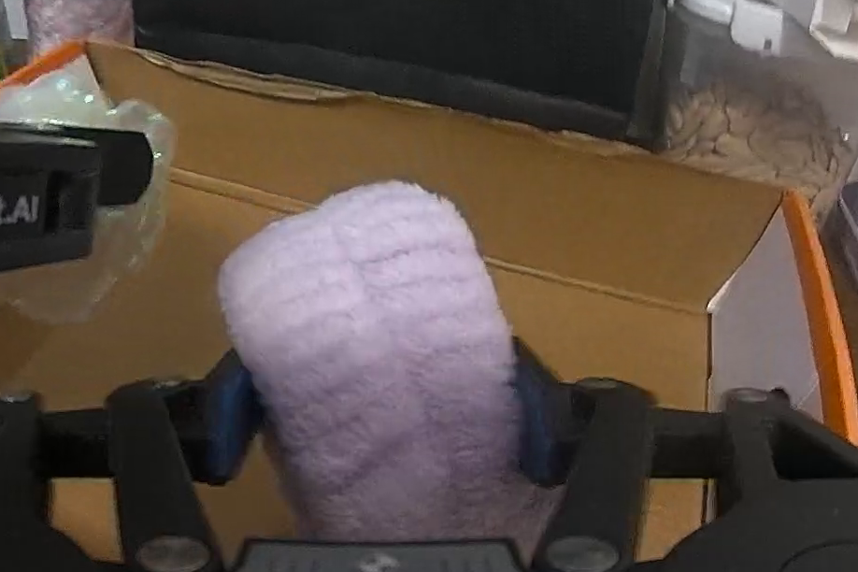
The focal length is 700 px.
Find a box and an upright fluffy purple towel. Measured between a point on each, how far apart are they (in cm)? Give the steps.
Box: pixel (566, 208), depth ≈ 27.0 cm
Upright fluffy purple towel: pixel (378, 336), depth ≈ 11.2 cm
Offset in the image plane ≈ 7.6 cm
Depth offset = 27.0 - 11.2 = 15.8 cm
Total distance = √(offset in the image plane² + depth offset²) = √(7.6² + 15.8²) = 17.5 cm
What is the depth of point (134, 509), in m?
0.062
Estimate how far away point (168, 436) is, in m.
0.079
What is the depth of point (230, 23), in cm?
33.3
